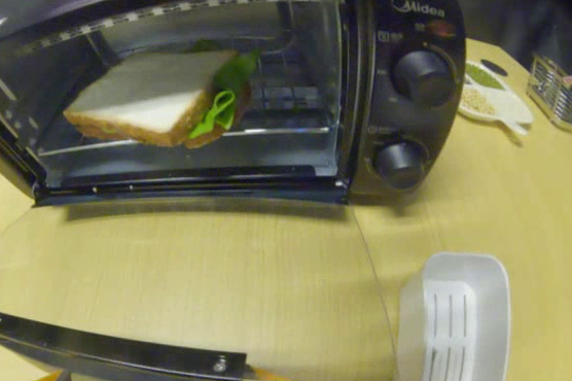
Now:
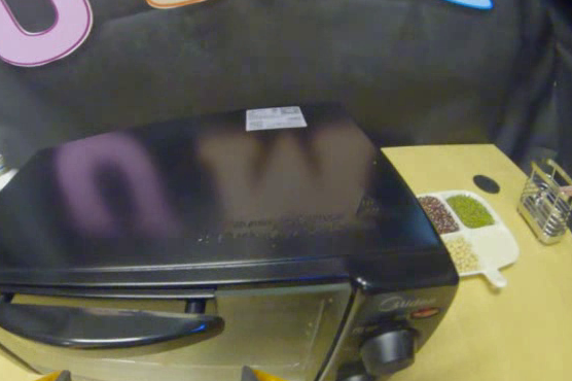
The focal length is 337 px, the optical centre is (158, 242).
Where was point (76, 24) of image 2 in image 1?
out of view
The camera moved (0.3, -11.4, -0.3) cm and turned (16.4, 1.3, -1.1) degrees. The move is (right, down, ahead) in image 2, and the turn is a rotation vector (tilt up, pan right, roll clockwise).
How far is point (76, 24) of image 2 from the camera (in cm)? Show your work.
Match in image 1: out of view, so can't triangulate
Estimated depth ≈ 46.4 cm
